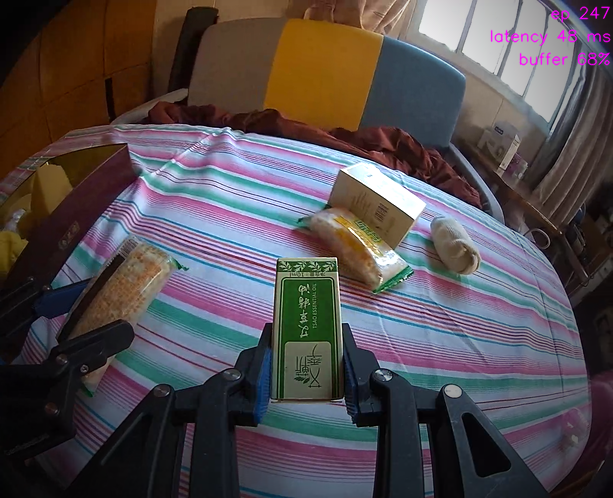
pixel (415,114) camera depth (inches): 26.8
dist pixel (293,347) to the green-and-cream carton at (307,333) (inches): 0.3
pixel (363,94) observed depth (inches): 26.5
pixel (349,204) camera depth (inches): 9.9
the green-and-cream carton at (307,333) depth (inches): 4.0
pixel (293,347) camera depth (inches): 3.9
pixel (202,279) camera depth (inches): 6.9
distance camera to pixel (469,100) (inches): 29.6
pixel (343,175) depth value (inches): 9.3
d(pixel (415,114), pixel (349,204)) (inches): 30.0
